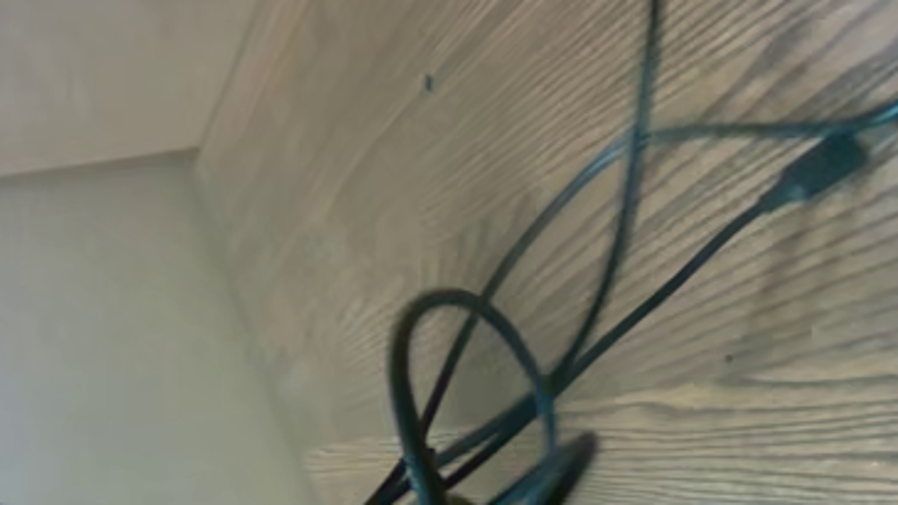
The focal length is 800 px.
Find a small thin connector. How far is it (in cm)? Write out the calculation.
Position in the image: (835, 161)
Edge pixels: (760, 205), (892, 124)
Size in pixels = √((892 - 760)² + (205 - 124)²) = 155 px
Real size ≈ 5.9 cm
Distance from the camera = focal length × real size / size in pixels = 800 × 5.9 / 155 = 30.5 cm
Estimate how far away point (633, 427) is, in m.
0.425
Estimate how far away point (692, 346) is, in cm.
37.0
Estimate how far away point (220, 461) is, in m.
0.966
